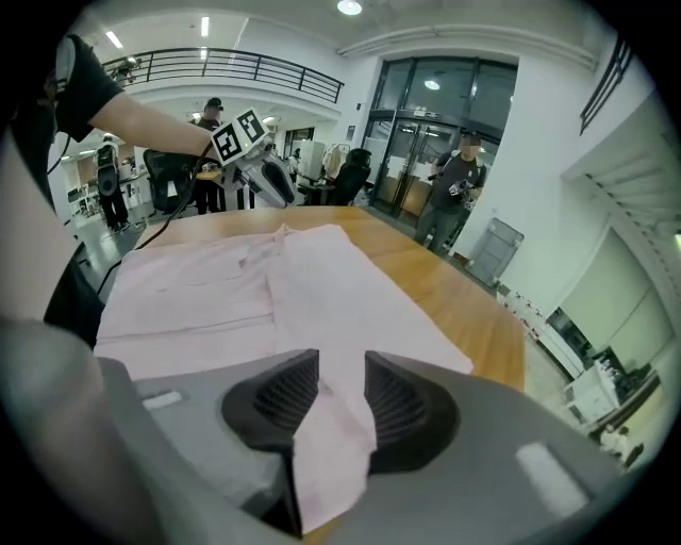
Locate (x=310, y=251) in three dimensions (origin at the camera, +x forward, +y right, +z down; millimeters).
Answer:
(393, -79, -51)

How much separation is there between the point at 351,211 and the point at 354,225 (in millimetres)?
201

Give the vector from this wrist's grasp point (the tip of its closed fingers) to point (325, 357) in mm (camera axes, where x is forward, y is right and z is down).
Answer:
(99, -16, 64)

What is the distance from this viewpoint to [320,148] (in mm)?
4664

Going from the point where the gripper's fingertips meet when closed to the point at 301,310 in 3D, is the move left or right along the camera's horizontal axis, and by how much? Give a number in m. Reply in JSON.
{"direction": "left", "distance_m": 0.060}

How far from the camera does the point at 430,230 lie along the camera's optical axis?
168.6cm

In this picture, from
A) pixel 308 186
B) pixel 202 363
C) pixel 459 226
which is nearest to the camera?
pixel 202 363

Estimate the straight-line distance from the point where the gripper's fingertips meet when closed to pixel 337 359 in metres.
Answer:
0.12

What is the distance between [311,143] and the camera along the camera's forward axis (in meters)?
4.49

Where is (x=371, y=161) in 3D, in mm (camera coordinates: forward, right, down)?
(4047, 869, -3203)

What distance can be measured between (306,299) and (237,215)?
0.47 meters

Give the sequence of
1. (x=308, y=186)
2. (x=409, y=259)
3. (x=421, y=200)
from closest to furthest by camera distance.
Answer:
(x=409, y=259) → (x=308, y=186) → (x=421, y=200)

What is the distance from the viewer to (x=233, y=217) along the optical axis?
0.49m

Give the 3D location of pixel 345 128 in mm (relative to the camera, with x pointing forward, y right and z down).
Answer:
(3872, 107, -4342)

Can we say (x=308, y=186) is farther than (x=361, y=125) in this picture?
No

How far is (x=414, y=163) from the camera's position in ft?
10.55

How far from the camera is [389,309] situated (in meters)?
0.30

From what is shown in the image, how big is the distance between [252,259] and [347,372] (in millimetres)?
293

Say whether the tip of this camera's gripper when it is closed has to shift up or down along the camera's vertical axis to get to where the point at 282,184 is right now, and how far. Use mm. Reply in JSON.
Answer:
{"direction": "up", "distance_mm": 241}

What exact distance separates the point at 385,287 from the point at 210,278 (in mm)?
364

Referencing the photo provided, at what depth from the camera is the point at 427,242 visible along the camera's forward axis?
10.535 ft

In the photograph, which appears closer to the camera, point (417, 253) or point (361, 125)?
point (417, 253)

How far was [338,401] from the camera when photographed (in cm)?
16.1

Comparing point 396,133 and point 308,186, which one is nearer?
point 308,186

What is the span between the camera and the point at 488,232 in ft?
7.30

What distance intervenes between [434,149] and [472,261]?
8.452 feet

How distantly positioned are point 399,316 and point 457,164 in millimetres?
1829
